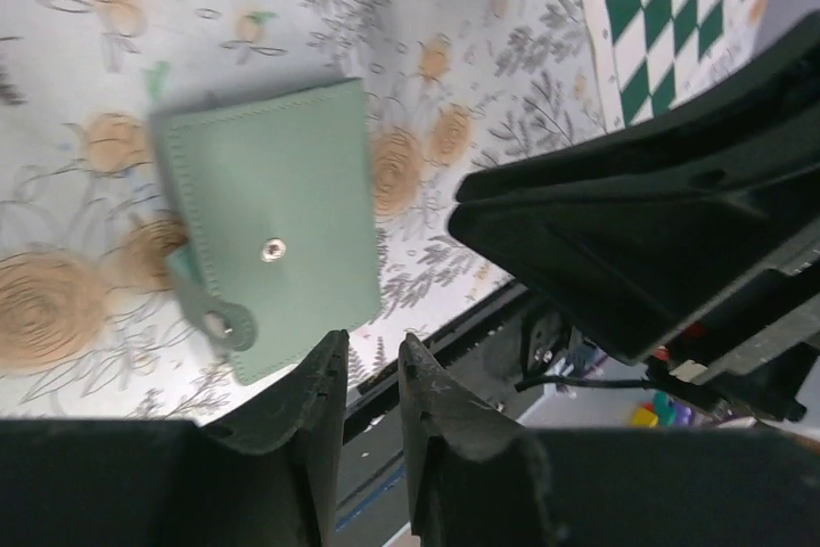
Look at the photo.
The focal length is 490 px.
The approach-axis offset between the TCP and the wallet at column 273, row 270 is 4 cm.
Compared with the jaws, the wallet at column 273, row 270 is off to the left.
